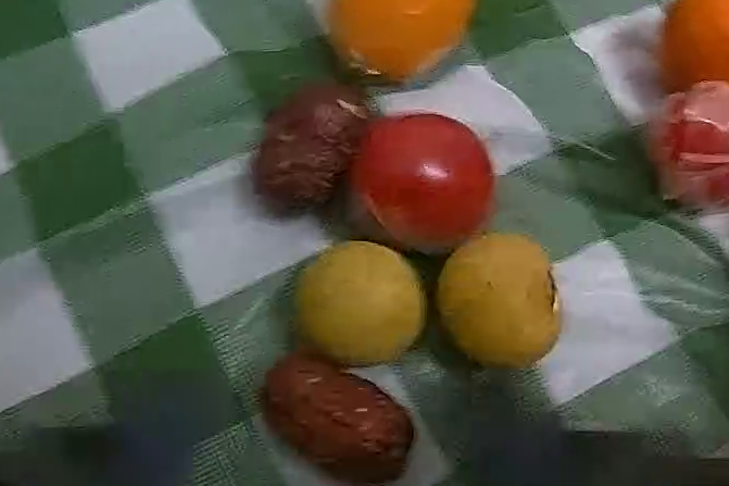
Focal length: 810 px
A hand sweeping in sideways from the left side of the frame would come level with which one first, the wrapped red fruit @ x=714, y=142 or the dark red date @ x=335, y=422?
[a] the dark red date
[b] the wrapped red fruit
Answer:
[a]
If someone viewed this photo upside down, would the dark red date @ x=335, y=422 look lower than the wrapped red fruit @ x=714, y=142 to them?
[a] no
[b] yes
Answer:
[a]
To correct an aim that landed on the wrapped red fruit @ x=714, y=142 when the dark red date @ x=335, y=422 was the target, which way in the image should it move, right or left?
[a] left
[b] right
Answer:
[a]
